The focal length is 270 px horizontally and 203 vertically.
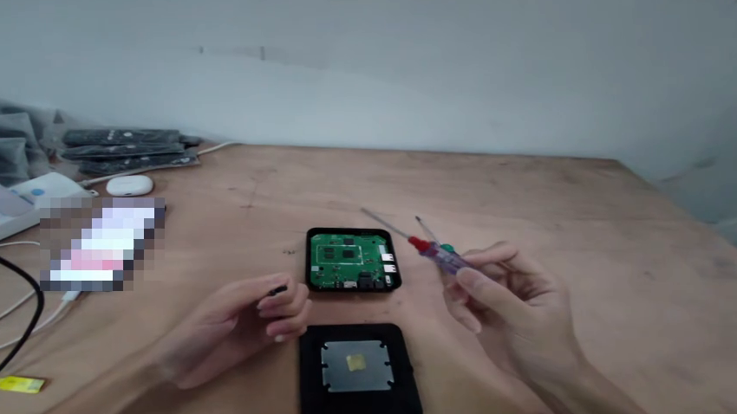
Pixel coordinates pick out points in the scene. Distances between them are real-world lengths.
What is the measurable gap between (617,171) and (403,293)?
59.5cm

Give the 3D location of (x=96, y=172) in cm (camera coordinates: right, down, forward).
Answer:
(-40.7, -7.2, 35.2)

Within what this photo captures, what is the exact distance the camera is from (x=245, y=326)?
202mm

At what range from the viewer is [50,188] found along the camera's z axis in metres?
0.302

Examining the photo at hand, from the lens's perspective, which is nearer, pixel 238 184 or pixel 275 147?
pixel 238 184

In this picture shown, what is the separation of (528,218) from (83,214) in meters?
0.622

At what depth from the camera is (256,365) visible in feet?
0.725

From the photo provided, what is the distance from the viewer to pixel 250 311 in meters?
0.207

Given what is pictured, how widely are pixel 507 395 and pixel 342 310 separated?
0.584 feet

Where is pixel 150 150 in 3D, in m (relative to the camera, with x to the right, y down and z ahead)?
(-0.332, -0.117, 0.379)

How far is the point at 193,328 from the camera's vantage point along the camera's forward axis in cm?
16.1

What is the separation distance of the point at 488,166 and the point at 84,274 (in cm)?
67.9

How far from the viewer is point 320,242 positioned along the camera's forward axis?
1.136 feet

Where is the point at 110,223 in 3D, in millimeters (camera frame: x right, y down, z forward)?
(-331, 24, 294)

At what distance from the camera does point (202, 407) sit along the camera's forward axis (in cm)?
18.3

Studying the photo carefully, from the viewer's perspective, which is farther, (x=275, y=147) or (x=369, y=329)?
(x=275, y=147)

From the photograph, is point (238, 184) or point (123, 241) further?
point (238, 184)

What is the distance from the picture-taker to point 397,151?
1.861ft

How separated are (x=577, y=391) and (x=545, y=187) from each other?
1.480 feet

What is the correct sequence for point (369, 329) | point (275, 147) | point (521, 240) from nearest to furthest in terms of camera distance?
point (369, 329) < point (521, 240) < point (275, 147)

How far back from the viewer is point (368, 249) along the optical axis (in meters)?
0.350

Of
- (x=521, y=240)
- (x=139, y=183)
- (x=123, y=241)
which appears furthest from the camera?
(x=521, y=240)

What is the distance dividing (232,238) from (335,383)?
0.240 meters
